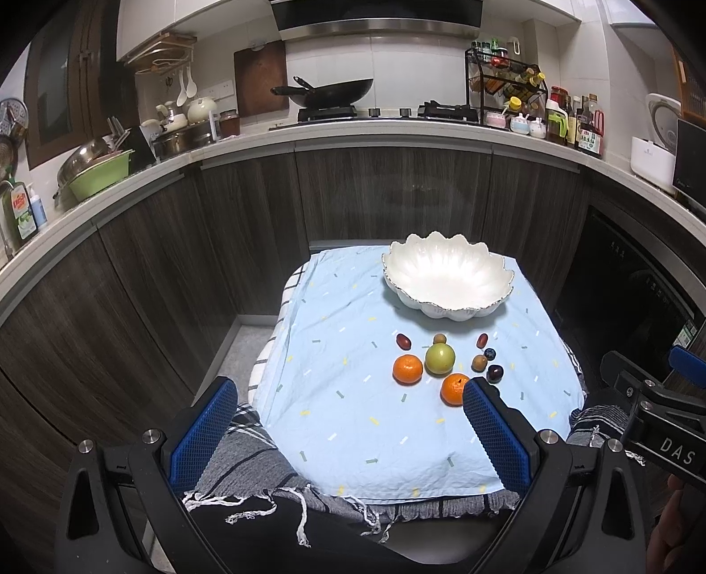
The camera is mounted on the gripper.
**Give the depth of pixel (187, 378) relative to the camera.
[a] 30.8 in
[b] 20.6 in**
a

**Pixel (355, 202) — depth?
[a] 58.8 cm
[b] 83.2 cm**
b

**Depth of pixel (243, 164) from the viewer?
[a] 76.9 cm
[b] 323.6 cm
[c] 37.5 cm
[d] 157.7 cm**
a

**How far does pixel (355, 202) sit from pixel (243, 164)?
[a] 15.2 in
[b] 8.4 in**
a

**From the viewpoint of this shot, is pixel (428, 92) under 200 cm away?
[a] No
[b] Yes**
b

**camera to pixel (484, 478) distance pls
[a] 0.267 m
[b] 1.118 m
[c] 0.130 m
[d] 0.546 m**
a

